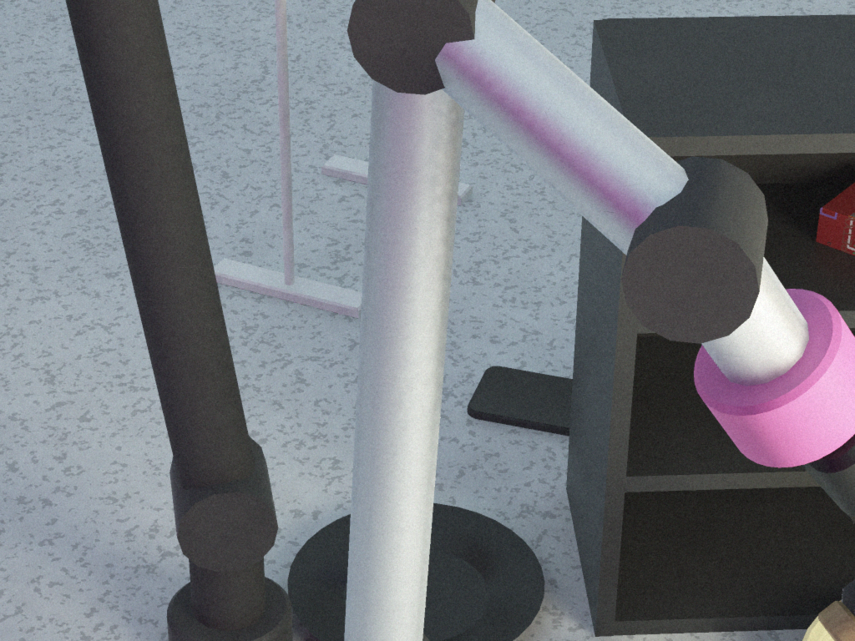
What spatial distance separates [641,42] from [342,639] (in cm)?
48.4

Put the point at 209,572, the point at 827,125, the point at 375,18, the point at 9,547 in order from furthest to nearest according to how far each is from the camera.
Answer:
1. the point at 9,547
2. the point at 209,572
3. the point at 827,125
4. the point at 375,18

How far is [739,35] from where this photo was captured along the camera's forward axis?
140.3 centimetres

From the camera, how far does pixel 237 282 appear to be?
1.902m

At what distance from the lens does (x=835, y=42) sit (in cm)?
139.4

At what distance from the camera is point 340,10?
2.460 metres

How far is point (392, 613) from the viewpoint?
3.583 ft

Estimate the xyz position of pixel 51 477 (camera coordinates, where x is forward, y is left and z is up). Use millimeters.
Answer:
(1653, 311, -130)

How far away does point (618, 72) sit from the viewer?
135.0 cm

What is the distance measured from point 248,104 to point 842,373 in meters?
1.422

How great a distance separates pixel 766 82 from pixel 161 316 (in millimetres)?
432

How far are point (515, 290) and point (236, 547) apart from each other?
1.949ft

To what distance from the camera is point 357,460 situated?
1.051m

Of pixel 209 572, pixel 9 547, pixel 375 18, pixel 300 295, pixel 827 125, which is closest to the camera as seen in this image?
pixel 375 18

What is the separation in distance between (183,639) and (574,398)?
366 mm

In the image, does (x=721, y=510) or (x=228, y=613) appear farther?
(x=721, y=510)

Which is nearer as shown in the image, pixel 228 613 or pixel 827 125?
pixel 827 125

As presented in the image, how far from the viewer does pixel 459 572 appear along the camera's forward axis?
60.99 inches

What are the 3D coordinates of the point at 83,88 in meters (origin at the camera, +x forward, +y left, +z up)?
(2.270, 0.391, 0.264)

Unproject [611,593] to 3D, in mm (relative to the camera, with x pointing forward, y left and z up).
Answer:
(1472, -136, -201)

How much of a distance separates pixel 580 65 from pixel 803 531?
892 millimetres

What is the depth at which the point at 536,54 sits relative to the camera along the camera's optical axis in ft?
2.916
